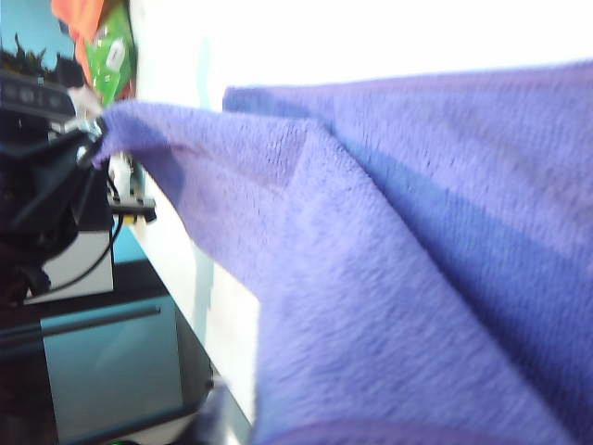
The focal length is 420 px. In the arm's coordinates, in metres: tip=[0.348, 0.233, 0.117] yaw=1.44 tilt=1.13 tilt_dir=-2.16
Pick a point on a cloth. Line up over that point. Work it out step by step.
Cloth: at (417, 277)
Spot straight below the gripper: (386, 356)
Offset right in the picture ≈ -0.013 m (measured in the arm's xy plane; from this camera angle, the point appears right of the landing spot)
Offset up in the picture ≈ 0.015 m
Picture right, in the arm's axes = (cos(yaw), sin(yaw)) = (cos(1.44), sin(1.44)) = (0.130, 0.991)
Picture up, in the arm's axes = (-sin(yaw), cos(yaw)) = (-0.991, 0.130)
Move = offset right × picture right + offset up × picture up = -0.013 × (0.130, 0.991) + 0.015 × (-0.991, 0.130) = (-0.017, -0.011) m
Goal = tip + move = (0.348, 0.233) + (-0.017, -0.011) = (0.331, 0.222) m
Length of the move = √((-0.017)² + (-0.011)²) = 0.02025 m
Lined up already (within 0.02 m)? 0.02025 ≥ 0.02, so no
